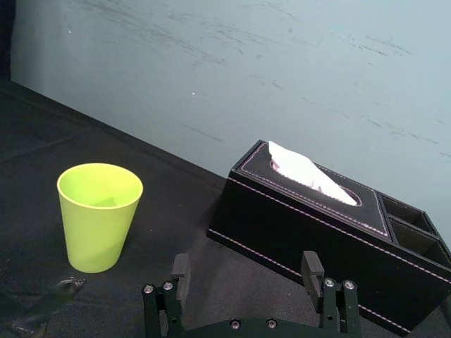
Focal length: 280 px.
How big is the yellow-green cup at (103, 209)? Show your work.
Real size ≈ 9.6 cm
Edge pixels: (96, 162), (112, 266)
Apparent size = sqrt((112 - 96)^2 + (266 - 162)^2) = 105 px
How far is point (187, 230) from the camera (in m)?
0.331
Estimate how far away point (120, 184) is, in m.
0.253
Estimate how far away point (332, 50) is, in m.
0.564
